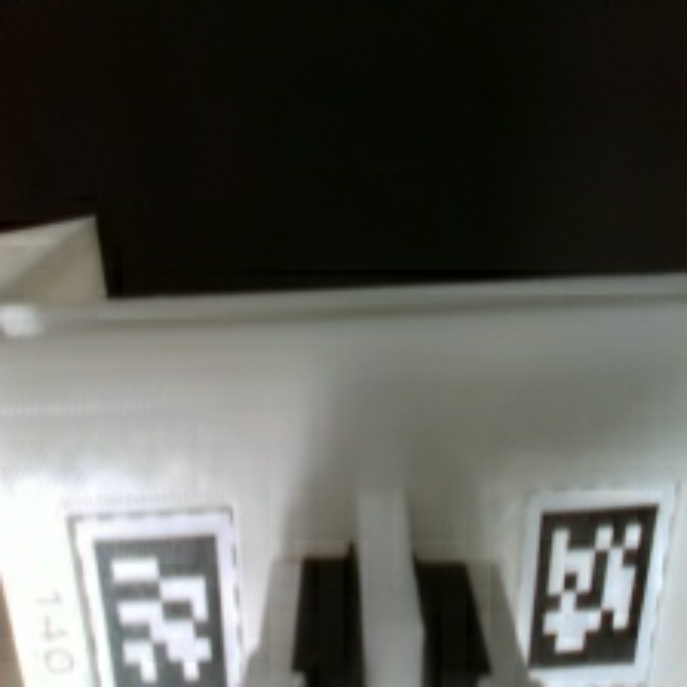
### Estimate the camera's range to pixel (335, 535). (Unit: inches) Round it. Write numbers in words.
Three inches

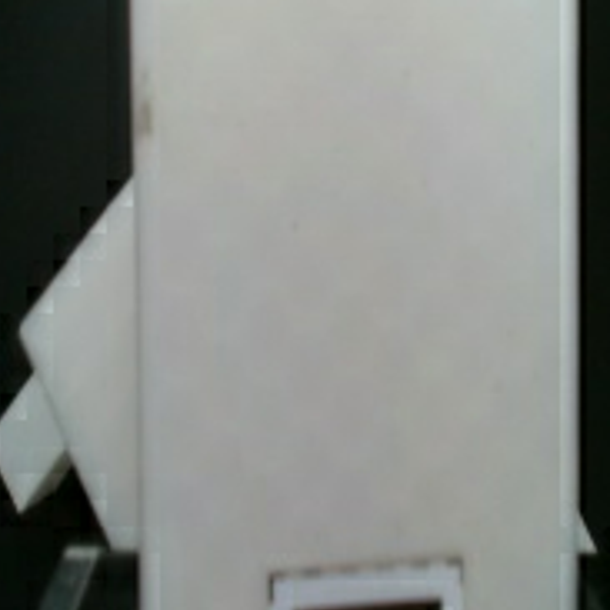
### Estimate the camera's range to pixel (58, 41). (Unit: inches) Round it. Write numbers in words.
Nine inches

